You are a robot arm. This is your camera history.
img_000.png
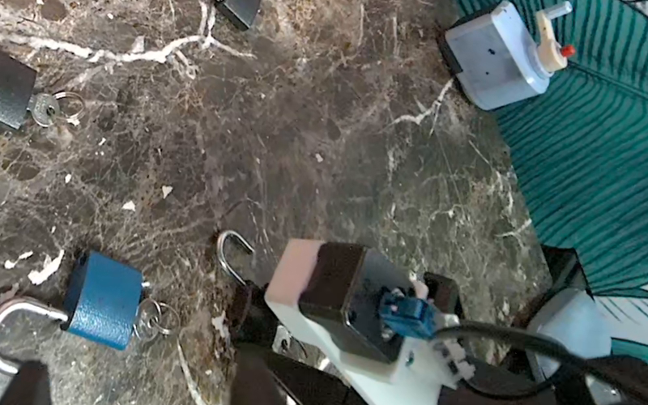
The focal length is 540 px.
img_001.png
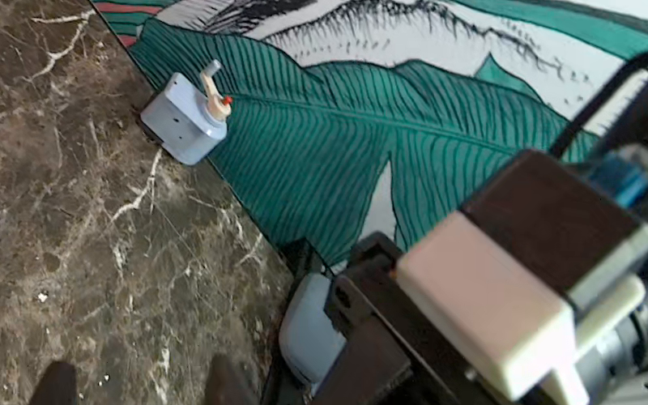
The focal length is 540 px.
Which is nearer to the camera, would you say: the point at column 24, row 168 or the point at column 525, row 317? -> The point at column 525, row 317
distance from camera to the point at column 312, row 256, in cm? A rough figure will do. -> 82 cm
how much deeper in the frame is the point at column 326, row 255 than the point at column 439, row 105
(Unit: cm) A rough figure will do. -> 13 cm
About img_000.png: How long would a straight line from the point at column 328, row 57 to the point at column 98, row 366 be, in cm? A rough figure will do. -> 29 cm
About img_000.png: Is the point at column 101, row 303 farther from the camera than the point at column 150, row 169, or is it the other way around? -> The point at column 150, row 169
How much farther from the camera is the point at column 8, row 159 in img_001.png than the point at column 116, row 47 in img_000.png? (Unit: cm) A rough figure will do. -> 13 cm
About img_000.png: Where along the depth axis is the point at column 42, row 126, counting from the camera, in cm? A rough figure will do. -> 25 cm
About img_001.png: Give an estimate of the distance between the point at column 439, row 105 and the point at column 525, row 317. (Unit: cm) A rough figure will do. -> 58 cm
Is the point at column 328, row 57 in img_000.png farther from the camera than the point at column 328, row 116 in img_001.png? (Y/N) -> N
